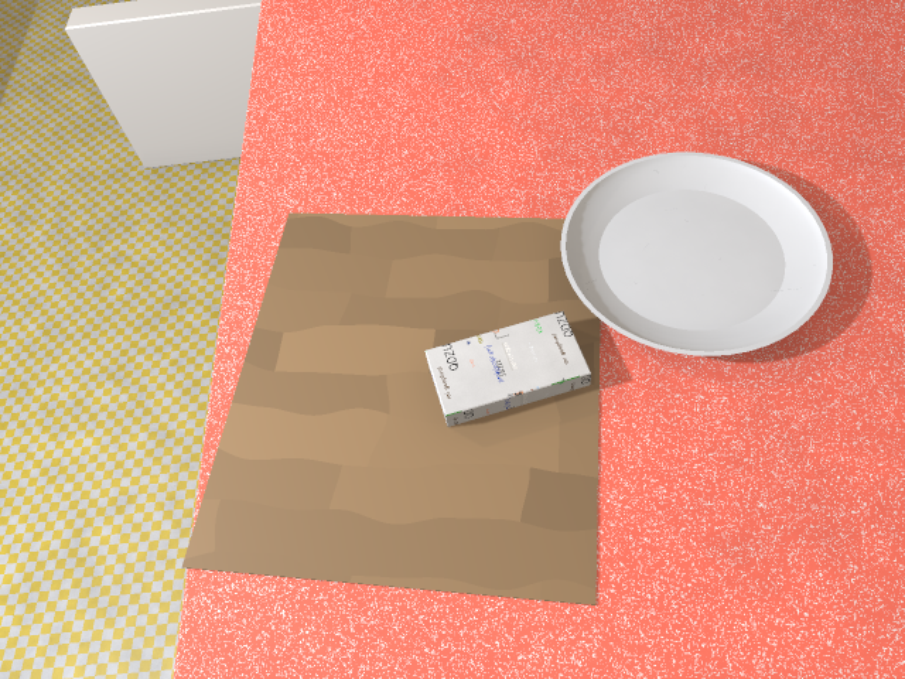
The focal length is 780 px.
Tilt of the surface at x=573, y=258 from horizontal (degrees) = 31
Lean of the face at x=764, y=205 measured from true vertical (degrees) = 68
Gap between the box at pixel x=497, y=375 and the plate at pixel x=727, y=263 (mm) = 18
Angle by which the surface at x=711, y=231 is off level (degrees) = 0
